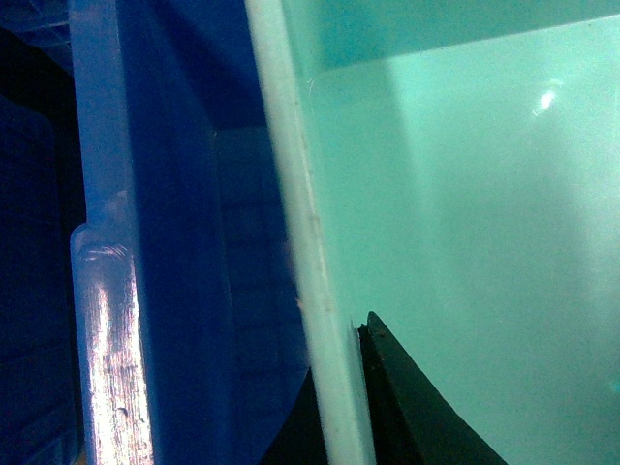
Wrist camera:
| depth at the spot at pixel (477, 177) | 15.4 centimeters |
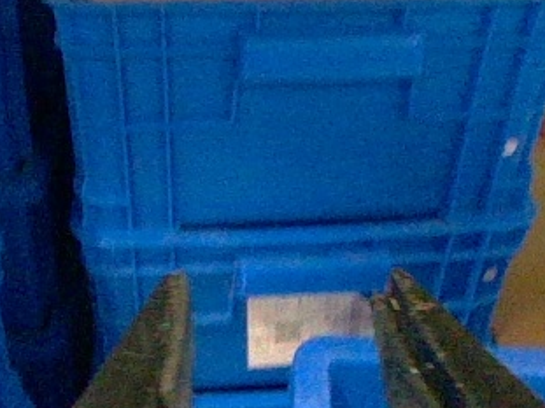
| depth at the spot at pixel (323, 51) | 40.2 centimeters |
